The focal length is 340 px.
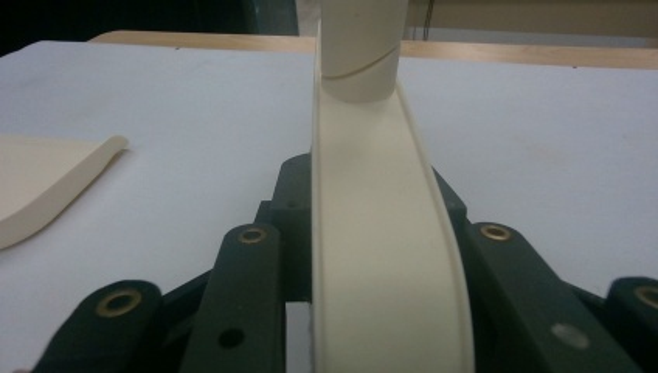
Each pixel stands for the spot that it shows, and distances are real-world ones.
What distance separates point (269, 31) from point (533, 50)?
4.689ft

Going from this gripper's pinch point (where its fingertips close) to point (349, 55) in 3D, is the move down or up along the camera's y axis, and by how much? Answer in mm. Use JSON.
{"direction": "up", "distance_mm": 45}

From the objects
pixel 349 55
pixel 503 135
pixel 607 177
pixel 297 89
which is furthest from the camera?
pixel 297 89

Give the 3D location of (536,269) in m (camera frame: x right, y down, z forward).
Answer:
(0.039, 0.016, 0.063)

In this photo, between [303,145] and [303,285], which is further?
[303,145]

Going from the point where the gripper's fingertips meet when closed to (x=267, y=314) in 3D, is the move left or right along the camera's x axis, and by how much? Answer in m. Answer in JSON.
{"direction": "left", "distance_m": 0.019}

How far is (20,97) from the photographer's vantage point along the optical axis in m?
0.311

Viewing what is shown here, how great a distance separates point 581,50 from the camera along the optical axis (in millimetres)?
366

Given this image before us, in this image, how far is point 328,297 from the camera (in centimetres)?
6.3

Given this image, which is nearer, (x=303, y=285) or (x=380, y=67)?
(x=303, y=285)

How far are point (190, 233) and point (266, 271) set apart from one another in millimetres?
130

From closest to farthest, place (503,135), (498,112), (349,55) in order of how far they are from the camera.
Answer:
(349,55), (503,135), (498,112)

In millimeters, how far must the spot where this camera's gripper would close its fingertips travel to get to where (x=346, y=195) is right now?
34

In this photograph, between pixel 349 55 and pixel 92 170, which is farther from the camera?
pixel 92 170

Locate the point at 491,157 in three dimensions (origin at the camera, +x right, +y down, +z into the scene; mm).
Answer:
(102, -18, 211)

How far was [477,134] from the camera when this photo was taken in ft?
0.751

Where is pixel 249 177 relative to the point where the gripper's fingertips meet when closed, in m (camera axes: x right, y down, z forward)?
(-0.058, -0.012, 0.096)

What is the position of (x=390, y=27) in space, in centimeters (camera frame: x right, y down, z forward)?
(1.8, -4.5, 9.6)

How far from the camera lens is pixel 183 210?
0.192 metres

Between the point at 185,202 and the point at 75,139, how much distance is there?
0.132 meters

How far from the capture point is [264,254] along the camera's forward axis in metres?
0.070

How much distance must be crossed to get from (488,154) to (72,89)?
14.44 inches

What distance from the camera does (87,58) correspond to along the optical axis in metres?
0.374

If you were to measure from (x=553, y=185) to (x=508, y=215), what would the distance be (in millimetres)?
39

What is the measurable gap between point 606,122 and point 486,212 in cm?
13.5

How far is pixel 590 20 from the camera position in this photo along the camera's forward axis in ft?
3.865

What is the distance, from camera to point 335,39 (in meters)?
0.099
